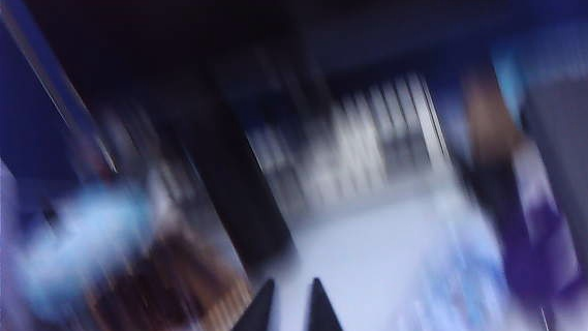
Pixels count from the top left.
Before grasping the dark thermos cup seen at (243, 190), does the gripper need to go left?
Yes
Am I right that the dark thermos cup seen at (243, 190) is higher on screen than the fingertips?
Yes
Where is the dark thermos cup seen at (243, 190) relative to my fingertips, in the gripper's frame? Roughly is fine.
Left by 10 centimetres; down by 28 centimetres; forward by 32 centimetres
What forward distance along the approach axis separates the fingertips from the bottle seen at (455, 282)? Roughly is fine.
23 centimetres
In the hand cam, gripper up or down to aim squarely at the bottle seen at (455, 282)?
Down
